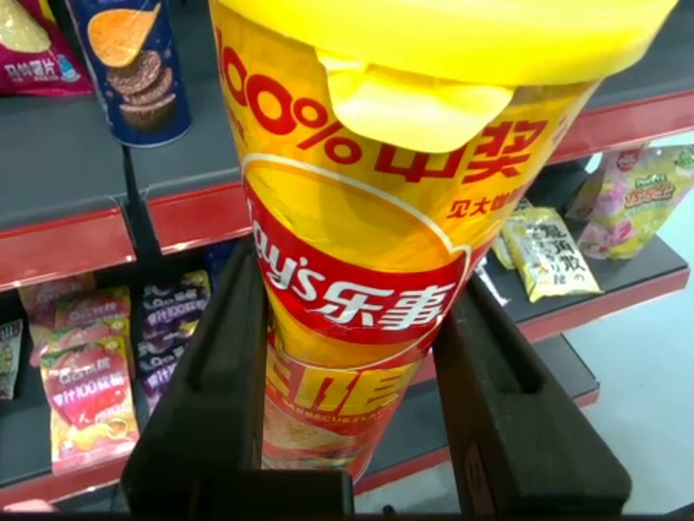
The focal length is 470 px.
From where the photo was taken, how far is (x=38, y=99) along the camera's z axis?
39.6cm

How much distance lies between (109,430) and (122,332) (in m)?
0.144

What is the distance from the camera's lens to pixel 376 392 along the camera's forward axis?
108 mm

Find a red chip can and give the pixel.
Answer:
(356, 217)

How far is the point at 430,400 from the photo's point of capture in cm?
110.8

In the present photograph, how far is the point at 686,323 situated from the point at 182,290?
1.481m

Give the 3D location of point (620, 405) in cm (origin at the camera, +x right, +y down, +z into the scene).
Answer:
(70.8, 37.9, 127.4)

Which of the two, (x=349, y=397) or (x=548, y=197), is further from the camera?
(x=548, y=197)

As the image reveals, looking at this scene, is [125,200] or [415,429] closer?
[125,200]

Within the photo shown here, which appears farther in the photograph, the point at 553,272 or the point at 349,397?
the point at 553,272

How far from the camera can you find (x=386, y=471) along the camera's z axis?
1016 millimetres

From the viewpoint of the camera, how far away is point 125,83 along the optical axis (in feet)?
1.045

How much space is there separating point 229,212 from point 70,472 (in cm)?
47.1

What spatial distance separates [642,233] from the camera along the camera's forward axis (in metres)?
0.863

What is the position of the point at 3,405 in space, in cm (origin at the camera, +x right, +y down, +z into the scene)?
(-48.3, 20.4, 61.9)

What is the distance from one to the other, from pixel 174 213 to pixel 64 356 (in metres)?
0.448

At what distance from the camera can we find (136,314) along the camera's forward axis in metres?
0.716

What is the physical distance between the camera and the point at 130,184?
1.112ft
